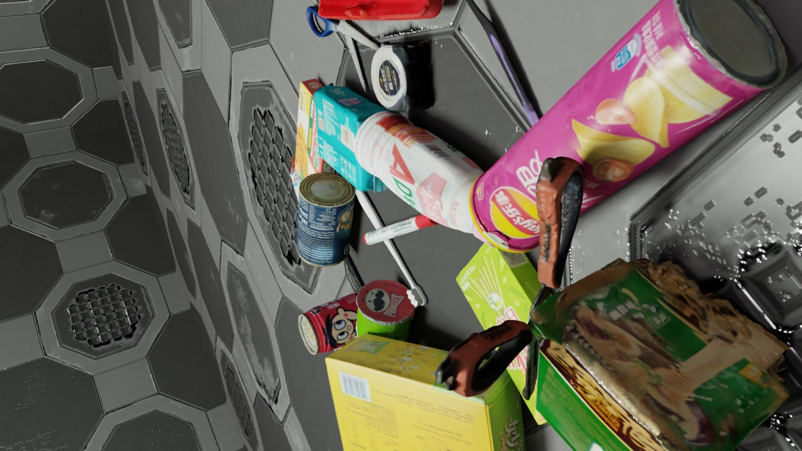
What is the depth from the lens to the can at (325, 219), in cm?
78.2
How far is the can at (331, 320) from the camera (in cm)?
82.8
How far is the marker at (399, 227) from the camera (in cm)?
65.7
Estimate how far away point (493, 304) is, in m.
0.496
